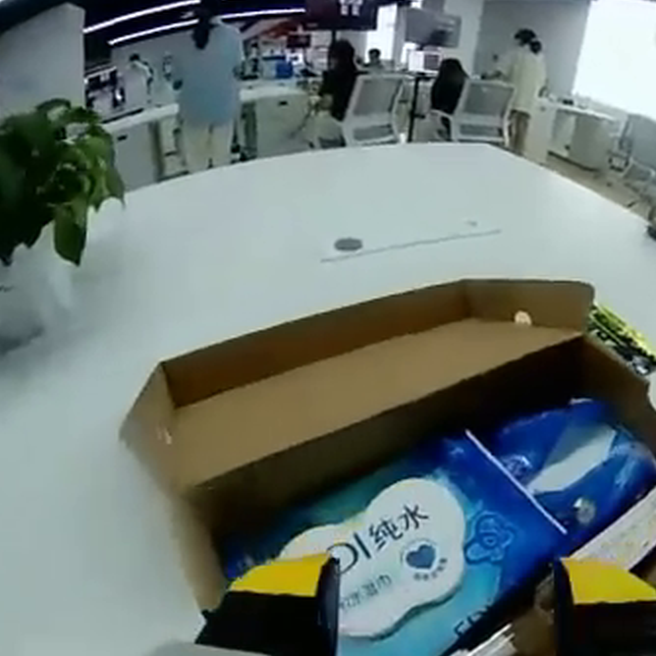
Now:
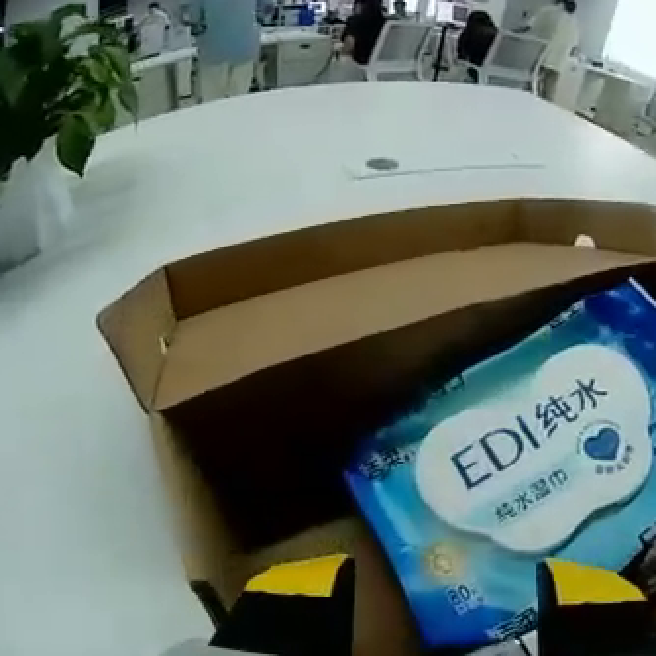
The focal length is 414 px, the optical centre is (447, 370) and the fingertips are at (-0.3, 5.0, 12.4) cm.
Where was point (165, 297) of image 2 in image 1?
[164, 390]
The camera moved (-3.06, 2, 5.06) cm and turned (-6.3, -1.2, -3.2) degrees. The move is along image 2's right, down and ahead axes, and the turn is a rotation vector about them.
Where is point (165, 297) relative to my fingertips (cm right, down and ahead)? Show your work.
In image 1: (164, 390)
Lens distortion: too large to triangulate
Estimated depth ≈ 21.2 cm
Right of the camera ≈ -17.6 cm
Down from the camera ≈ -4.6 cm
From the fingertips = (right, down, depth) - fingertips = (-17.6, -4.6, 21.2) - (-0.3, 5.0, 12.4) = (-17.3, -9.6, 8.8) cm
Between the fingers? no
